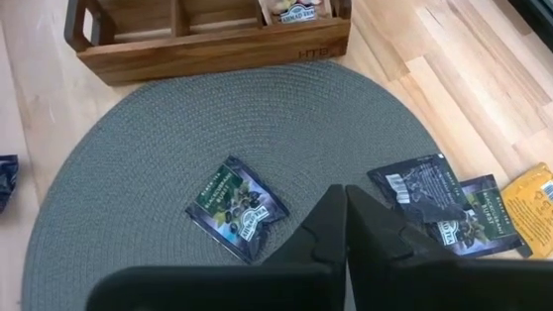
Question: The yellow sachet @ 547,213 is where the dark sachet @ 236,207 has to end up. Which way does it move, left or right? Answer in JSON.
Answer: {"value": "right"}

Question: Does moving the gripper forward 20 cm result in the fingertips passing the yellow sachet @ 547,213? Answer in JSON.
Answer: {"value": true}

